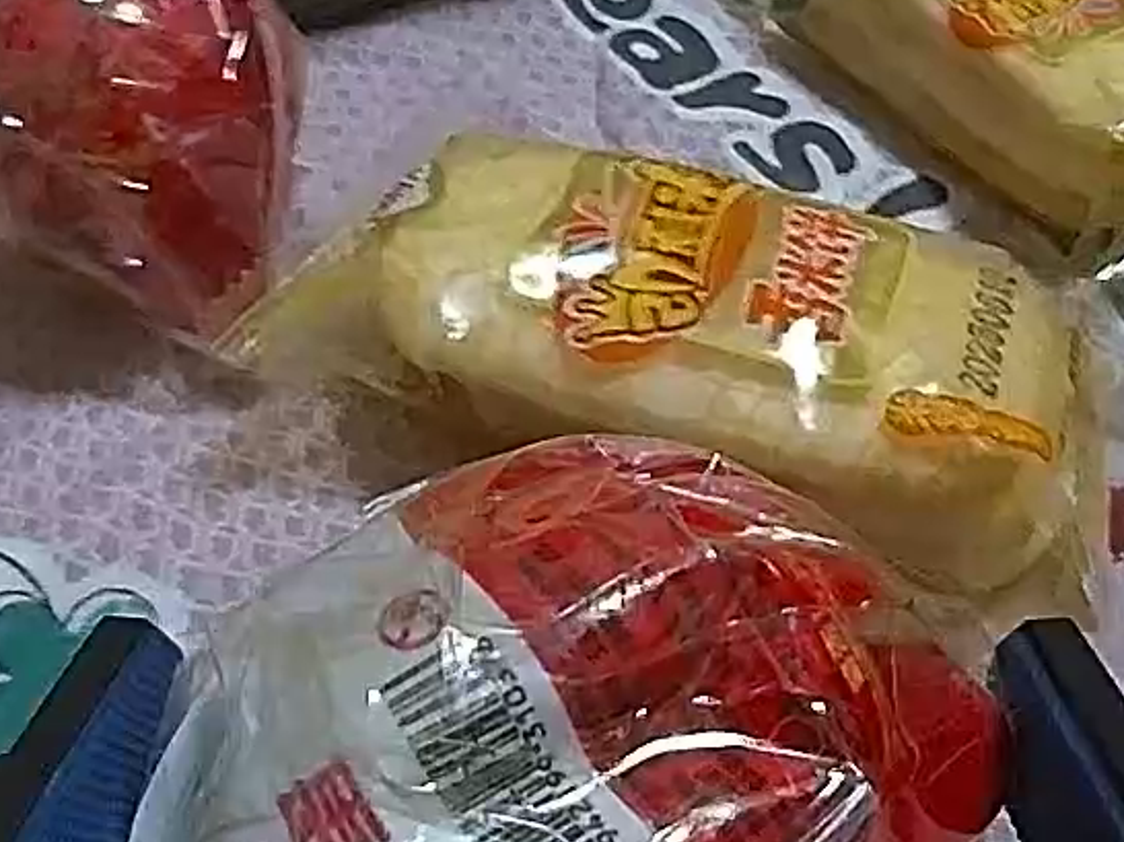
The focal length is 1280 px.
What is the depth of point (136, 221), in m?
0.14
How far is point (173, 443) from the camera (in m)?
0.15
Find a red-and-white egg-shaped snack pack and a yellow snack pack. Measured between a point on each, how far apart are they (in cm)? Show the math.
Red-and-white egg-shaped snack pack: pixel (542, 777), depth ≈ 8.2 cm
Yellow snack pack: pixel (886, 367), depth ≈ 13.0 cm
Gap in the image plane ≈ 4.2 cm
Depth gap = 13.0 - 8.2 = 4.8 cm
Distance = sqrt(gap in the image plane^2 + depth gap^2) = sqrt(4.2^2 + 4.8^2) = 6.4 cm
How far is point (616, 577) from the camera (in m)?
0.09
